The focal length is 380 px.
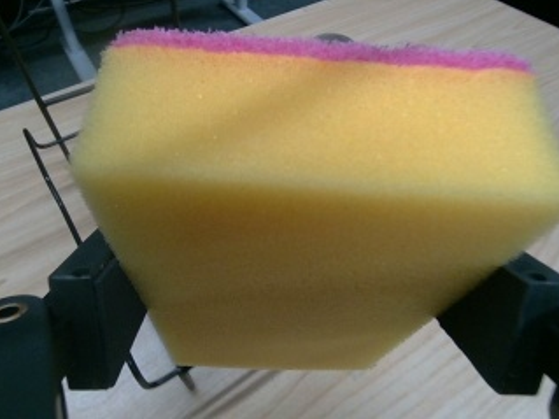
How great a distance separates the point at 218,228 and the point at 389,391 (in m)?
0.208

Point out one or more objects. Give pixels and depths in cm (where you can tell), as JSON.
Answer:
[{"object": "basket wire", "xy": [51, 179]}, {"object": "sponge", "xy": [316, 200], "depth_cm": 4.5}]

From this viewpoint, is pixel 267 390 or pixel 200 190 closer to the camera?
pixel 200 190

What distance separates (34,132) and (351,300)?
1.121 ft

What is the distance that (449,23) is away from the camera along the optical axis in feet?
1.547

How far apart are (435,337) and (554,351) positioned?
0.186 meters

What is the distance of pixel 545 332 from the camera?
70 millimetres

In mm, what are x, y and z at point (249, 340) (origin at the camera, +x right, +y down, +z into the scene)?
(-7, 32, 93)

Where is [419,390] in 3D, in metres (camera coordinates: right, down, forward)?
(0.079, 0.102, 0.221)

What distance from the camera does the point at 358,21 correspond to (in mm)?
460

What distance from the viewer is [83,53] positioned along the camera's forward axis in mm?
1424

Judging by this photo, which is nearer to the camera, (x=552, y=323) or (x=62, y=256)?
(x=552, y=323)

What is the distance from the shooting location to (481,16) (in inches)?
19.13

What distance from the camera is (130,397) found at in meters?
0.203

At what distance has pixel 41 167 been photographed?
0.218 metres

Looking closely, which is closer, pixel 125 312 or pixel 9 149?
pixel 125 312

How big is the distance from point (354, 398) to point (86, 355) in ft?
0.602

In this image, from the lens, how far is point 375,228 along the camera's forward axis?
5.0 centimetres
